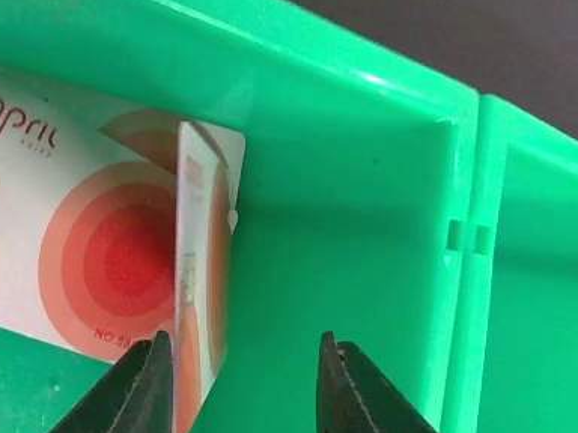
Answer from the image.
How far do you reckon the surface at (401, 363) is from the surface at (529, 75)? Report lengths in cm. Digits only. 22.6
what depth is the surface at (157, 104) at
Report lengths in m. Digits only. 0.158
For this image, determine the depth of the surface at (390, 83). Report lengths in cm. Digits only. 12.0
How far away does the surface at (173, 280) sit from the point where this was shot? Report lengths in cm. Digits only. 16.9
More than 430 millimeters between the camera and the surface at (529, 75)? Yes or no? No
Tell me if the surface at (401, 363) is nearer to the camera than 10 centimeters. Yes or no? No
